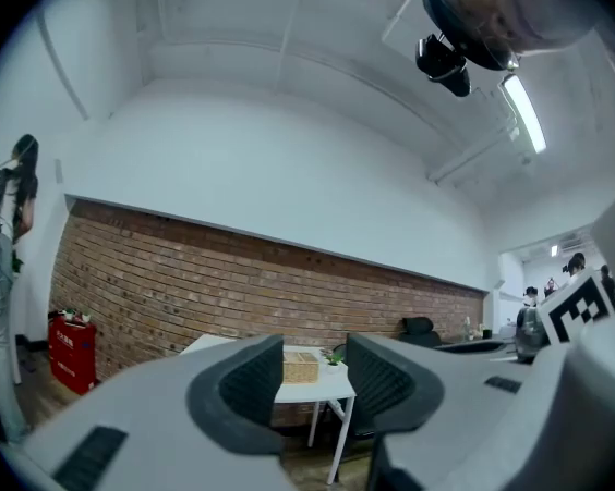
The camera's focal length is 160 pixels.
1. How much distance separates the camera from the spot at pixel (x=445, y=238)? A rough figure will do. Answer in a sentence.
The distance from the camera to the spot at pixel (x=445, y=238) is 1.6 metres.
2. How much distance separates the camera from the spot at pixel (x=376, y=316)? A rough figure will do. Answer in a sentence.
The distance from the camera to the spot at pixel (x=376, y=316) is 1.2 metres.
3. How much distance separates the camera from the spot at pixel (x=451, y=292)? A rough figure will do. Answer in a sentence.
The distance from the camera to the spot at pixel (x=451, y=292) is 1.6 metres.
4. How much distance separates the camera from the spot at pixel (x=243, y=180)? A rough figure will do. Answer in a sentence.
The distance from the camera to the spot at pixel (x=243, y=180) is 1.0 metres.
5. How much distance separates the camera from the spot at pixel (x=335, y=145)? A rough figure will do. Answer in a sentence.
The distance from the camera to the spot at pixel (x=335, y=145) is 1.4 metres.
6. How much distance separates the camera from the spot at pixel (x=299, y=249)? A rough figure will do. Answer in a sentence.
The distance from the camera to the spot at pixel (x=299, y=249) is 1.2 metres.
